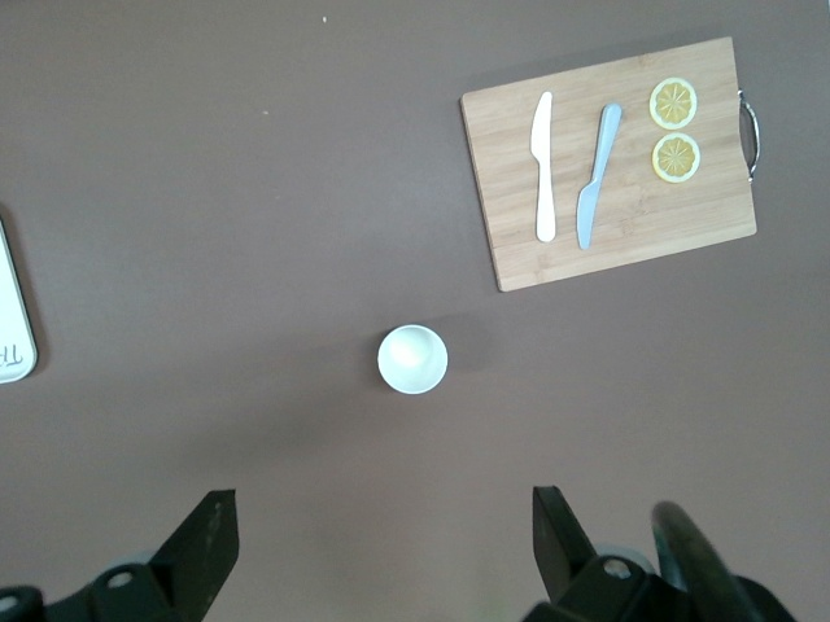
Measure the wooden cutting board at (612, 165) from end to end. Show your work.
True size: about 33.4 cm
Opposite edges: (480, 193), (740, 138)
Apparent size = sqrt((740 - 480)^2 + (193 - 138)^2) = 266 px
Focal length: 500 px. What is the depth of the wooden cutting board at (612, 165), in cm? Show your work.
Depth = focal length * true size / apparent size = 500 * 33.4 / 266 = 62.8 cm
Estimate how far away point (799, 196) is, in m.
0.636
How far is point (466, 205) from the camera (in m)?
0.616
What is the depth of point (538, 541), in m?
0.143
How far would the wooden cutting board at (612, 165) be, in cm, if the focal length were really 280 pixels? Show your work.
Depth = focal length * true size / apparent size = 280 * 33.4 / 266 = 35.2 cm
